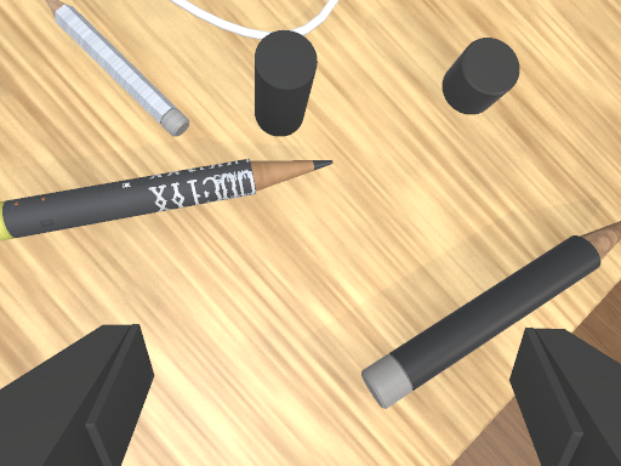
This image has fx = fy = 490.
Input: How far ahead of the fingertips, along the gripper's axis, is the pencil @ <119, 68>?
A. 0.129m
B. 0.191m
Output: A.
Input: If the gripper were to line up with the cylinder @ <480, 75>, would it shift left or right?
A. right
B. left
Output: A.
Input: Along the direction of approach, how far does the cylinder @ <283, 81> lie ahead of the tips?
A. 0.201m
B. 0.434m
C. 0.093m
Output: C.
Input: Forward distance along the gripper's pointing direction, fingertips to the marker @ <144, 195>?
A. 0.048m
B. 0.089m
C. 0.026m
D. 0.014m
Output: B.
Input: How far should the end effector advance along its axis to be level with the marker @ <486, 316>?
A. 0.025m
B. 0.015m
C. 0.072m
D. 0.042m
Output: C.
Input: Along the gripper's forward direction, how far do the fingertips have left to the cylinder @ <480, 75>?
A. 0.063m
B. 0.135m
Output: B.
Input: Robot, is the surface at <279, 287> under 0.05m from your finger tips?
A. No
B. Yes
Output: A.
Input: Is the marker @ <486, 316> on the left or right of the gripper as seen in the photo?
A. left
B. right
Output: B.
